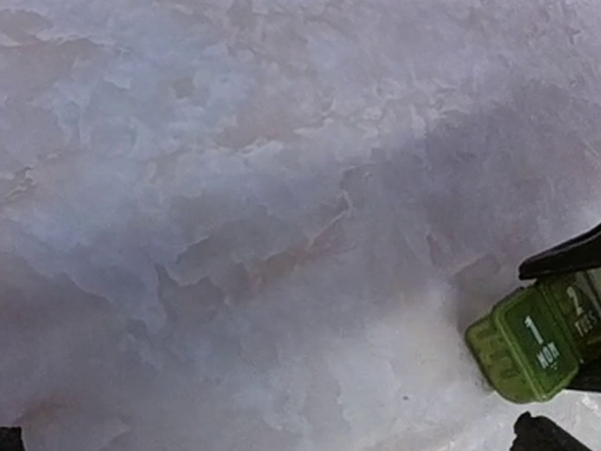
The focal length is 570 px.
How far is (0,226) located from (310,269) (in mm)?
107

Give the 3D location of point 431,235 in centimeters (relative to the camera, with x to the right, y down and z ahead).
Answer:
(5.4, 0.5, 23.1)

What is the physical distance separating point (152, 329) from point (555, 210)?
0.671 feet

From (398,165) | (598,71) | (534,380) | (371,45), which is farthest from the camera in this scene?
(598,71)

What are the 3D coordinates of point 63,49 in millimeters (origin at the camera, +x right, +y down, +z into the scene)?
(-91, -67, 198)

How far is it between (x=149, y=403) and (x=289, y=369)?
0.048 m

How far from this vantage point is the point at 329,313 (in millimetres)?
200

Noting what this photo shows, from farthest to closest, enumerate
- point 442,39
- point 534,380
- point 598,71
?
point 598,71, point 442,39, point 534,380

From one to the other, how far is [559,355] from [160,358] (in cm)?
14.2

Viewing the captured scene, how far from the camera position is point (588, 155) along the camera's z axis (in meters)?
0.303

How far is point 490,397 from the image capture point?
0.212 m

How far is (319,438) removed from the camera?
181mm

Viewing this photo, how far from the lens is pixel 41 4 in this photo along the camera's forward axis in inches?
7.92

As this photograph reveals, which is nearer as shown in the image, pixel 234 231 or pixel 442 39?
pixel 234 231

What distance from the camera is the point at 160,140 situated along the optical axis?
200mm

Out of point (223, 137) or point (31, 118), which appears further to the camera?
point (223, 137)

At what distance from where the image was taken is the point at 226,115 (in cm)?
21.5

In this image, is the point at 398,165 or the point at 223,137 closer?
the point at 223,137

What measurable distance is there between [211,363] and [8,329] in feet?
0.212

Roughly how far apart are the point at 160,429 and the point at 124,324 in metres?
0.034

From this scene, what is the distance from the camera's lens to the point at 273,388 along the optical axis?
0.181 m

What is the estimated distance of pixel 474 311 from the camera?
0.225 m

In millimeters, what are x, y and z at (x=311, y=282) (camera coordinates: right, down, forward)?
(4, 20, 202)
